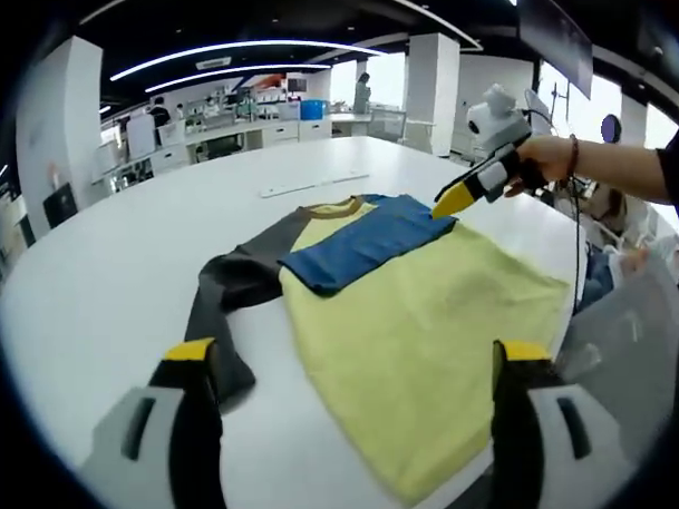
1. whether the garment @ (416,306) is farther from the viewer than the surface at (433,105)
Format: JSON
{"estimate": false}
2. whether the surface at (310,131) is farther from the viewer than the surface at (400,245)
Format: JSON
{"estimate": true}
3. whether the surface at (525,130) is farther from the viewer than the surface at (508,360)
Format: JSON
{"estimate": true}
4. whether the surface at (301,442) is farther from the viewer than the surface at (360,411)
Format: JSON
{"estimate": false}
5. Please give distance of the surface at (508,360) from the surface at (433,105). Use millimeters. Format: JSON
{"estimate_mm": 4719}
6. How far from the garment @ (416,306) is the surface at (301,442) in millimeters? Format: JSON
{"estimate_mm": 185}
